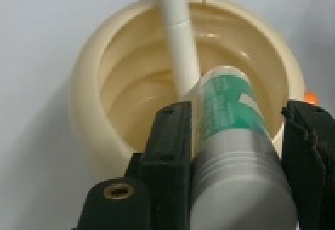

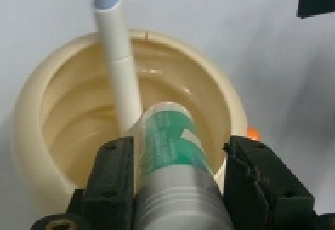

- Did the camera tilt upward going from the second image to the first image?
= no
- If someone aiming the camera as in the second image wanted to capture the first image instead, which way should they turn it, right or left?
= left
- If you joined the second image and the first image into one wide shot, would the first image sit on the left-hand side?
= yes
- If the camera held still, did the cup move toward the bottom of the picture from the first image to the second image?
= yes
